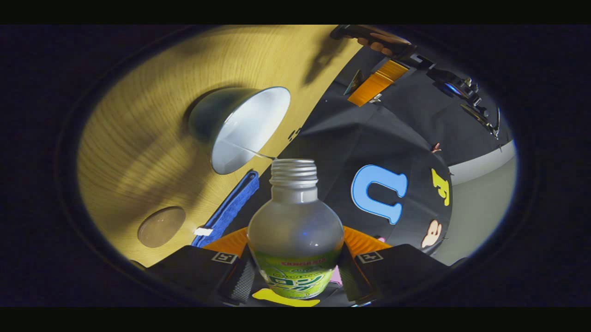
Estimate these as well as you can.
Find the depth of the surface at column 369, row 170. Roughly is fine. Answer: 556 millimetres.
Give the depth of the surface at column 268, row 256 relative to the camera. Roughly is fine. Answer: 65 millimetres.
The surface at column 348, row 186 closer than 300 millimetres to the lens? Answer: No.
